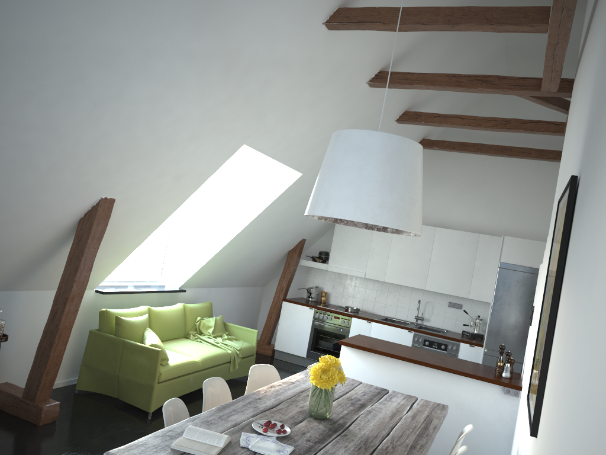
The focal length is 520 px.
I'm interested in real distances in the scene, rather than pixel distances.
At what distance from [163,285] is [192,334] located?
0.76m

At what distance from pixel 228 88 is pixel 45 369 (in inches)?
105

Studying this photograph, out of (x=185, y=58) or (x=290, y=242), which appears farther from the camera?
(x=290, y=242)

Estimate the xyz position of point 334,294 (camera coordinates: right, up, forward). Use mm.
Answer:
(499, -1079, 8433)

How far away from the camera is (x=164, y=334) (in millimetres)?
5782

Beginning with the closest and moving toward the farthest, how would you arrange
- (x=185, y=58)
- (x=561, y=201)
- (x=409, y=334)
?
(x=561, y=201)
(x=185, y=58)
(x=409, y=334)

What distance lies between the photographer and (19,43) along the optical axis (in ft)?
8.84

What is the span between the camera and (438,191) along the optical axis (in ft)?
26.1

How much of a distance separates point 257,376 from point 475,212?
491 cm

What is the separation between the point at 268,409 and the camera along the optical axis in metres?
3.13

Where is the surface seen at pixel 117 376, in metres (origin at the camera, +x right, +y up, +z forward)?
(-1.73, -1.39, 4.89)

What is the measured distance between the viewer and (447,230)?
742cm

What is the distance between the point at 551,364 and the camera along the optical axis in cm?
224

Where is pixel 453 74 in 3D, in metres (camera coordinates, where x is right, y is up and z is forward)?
(1.42, 1.45, 4.96)

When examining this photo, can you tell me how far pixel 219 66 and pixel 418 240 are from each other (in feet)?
15.1

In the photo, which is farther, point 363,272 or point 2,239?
point 363,272

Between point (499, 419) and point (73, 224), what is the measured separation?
13.0 ft

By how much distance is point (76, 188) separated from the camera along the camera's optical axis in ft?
12.7

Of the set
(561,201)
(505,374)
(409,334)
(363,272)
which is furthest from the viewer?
(363,272)

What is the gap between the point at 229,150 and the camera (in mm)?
4748

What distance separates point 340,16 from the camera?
402 cm

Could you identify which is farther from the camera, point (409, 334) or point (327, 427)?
point (409, 334)

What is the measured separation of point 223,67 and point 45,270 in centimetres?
234
